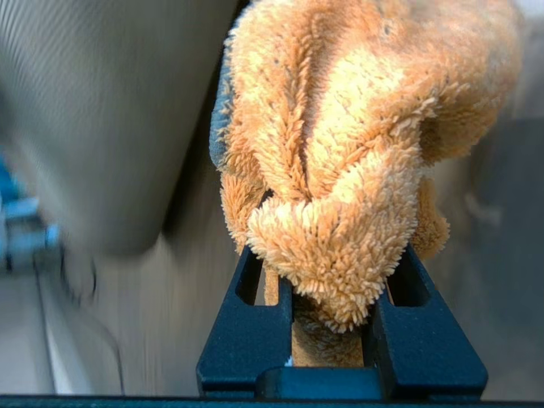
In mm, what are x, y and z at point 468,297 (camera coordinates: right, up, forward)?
(104, -50, 187)

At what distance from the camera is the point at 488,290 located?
0.587 feet

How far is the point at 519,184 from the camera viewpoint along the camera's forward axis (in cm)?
16.2

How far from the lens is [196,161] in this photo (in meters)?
0.391

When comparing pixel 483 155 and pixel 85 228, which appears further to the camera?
pixel 85 228

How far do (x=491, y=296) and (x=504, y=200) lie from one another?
5.0cm

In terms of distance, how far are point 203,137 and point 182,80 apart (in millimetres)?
95

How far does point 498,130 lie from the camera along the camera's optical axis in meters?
0.169

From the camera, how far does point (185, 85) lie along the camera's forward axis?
29.8 centimetres

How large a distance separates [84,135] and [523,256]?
0.990 ft

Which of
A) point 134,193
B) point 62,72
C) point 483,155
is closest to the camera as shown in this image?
point 483,155

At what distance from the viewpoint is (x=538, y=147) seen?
0.506ft

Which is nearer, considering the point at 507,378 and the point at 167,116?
the point at 507,378

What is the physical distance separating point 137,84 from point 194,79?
1.84 inches

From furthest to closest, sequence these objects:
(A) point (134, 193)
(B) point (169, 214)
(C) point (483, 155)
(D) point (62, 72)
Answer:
(B) point (169, 214) → (A) point (134, 193) → (D) point (62, 72) → (C) point (483, 155)

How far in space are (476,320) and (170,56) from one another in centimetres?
26.4

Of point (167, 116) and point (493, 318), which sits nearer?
point (493, 318)

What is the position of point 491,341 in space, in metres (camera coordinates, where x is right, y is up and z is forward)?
(0.113, -0.071, 0.181)

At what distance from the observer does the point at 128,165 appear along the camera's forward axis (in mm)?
322

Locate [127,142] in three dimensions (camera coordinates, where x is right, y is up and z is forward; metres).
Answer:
(-0.118, 0.050, 0.304)

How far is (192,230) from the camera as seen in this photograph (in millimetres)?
413

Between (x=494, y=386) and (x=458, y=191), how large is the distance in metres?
0.104

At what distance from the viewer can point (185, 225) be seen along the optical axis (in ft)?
1.396
